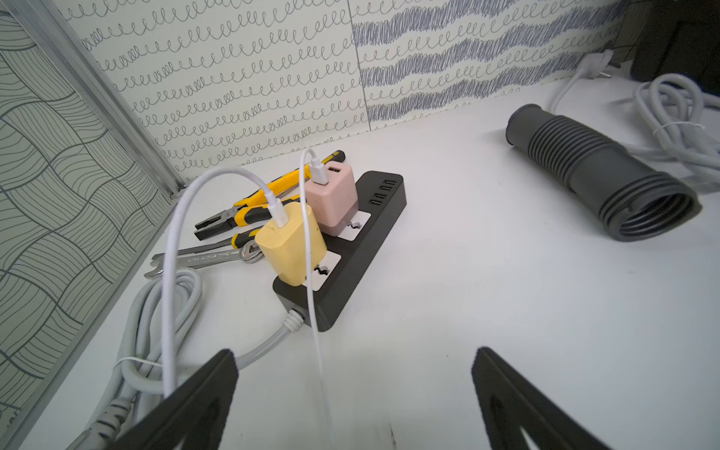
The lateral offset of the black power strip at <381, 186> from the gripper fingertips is 3 cm right.
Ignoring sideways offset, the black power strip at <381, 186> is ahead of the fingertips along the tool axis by 18 cm.
